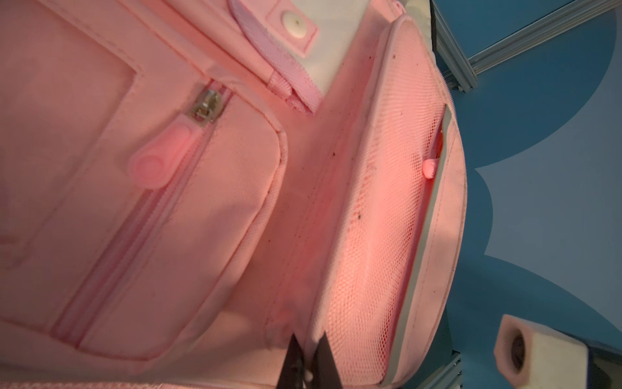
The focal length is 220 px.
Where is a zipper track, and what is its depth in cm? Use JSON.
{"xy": [130, 243], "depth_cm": 7.3}
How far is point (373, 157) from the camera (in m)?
0.100
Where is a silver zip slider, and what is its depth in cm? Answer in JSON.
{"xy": [206, 111], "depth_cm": 8.0}
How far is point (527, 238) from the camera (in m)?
0.463
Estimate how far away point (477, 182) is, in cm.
52.8
